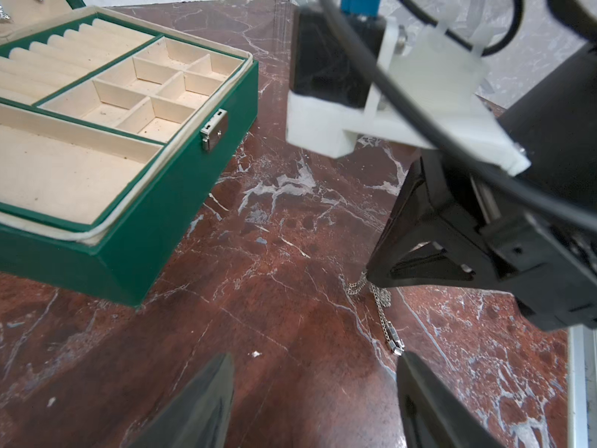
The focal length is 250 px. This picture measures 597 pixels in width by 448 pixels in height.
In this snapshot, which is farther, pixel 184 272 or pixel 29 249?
pixel 184 272

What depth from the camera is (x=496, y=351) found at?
0.174 metres

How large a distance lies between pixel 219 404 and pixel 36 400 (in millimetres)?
109

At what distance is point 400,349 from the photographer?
166mm

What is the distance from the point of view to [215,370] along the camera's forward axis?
0.085 meters

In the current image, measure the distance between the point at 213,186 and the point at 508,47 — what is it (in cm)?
61.4

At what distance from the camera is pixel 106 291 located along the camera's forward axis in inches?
5.78

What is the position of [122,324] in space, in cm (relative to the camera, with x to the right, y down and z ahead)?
(-10.2, 5.5, 15.4)

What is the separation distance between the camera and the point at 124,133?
0.535 feet

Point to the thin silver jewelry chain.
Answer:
(381, 302)

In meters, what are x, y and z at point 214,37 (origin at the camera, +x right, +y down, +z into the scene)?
(-0.138, -0.291, 0.425)

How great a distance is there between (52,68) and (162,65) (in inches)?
2.92

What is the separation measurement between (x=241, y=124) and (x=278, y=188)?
0.256 ft

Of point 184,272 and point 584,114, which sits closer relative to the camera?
point 584,114

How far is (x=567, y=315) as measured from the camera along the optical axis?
92 mm

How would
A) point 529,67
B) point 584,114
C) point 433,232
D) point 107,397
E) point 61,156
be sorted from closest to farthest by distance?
1. point 584,114
2. point 433,232
3. point 107,397
4. point 61,156
5. point 529,67

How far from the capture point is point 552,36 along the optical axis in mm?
421

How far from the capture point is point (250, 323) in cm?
16.3
